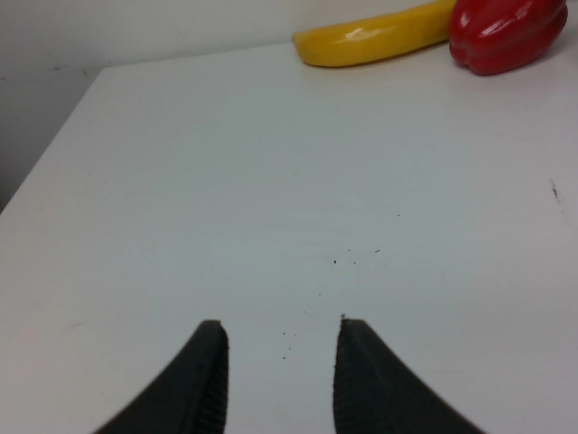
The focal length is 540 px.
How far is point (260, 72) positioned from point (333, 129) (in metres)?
0.125

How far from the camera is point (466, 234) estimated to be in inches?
12.41

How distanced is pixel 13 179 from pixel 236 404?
1.835 feet

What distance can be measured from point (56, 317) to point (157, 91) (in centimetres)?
26.1

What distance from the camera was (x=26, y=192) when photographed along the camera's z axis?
16.52 inches

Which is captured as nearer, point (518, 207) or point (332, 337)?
point (332, 337)

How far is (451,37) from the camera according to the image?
431mm

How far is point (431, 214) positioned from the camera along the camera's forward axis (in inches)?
13.04

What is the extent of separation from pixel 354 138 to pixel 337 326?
167 mm

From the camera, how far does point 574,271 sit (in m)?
0.285

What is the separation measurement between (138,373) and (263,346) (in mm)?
66

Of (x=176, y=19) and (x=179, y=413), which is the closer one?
(x=179, y=413)

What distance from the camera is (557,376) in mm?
245

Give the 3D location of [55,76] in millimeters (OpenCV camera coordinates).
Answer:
(-251, -151, 581)

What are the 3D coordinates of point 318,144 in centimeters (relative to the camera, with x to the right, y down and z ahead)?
(2.2, -5.4, 40.4)

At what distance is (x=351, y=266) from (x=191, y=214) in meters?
0.121

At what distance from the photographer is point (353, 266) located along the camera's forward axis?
310 mm

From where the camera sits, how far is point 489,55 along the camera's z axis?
41.7 cm

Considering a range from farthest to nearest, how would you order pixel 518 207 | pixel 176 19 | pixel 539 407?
pixel 176 19, pixel 518 207, pixel 539 407

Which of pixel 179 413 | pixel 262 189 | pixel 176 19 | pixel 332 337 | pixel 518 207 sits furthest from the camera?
pixel 176 19

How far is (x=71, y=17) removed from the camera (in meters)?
0.533

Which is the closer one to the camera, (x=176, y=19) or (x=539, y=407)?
(x=539, y=407)

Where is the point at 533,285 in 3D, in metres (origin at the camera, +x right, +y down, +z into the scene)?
(0.124, 0.035, 0.282)
